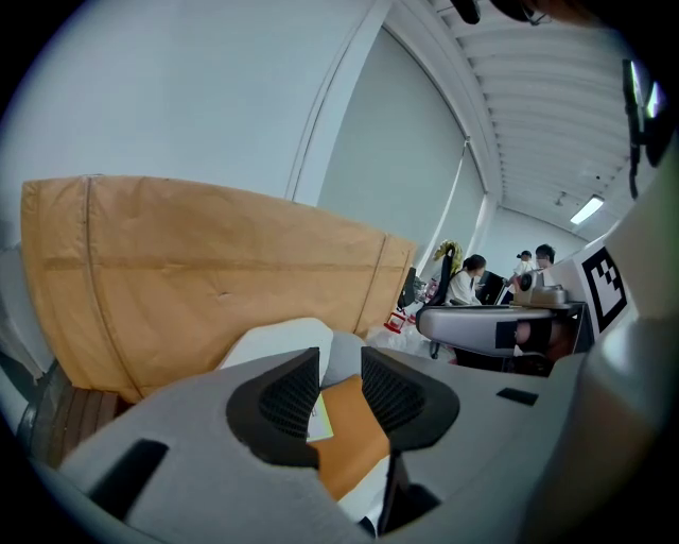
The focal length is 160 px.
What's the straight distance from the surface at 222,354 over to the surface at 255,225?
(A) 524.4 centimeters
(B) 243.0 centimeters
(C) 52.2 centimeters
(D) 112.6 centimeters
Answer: C
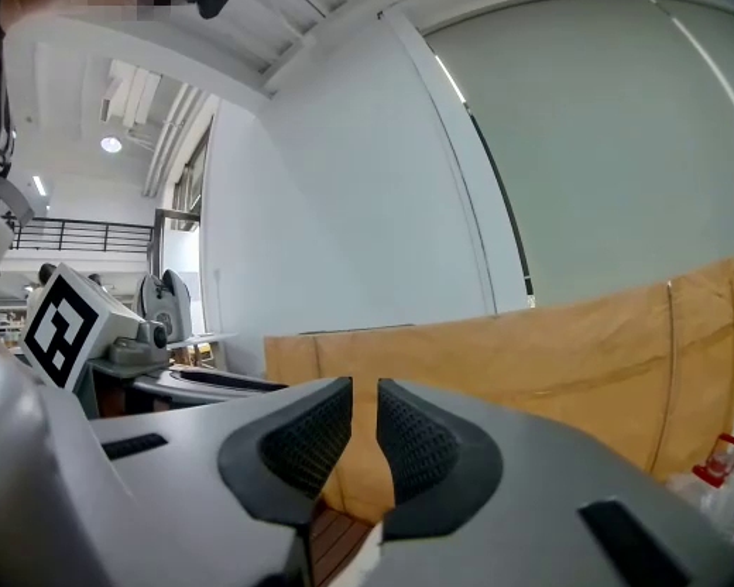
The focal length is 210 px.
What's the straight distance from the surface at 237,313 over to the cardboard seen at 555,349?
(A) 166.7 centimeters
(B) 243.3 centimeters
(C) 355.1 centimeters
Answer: A
